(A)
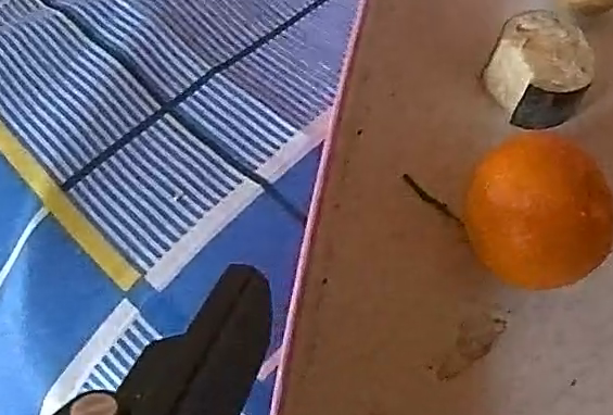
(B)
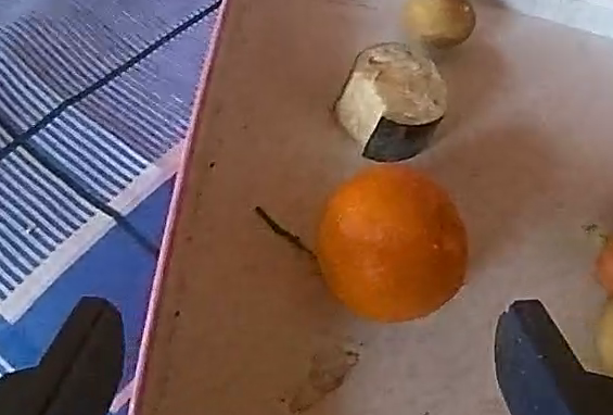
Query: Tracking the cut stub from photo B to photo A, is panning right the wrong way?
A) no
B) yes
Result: A
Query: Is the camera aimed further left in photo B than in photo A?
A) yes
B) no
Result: B
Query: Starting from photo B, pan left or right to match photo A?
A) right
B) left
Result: B
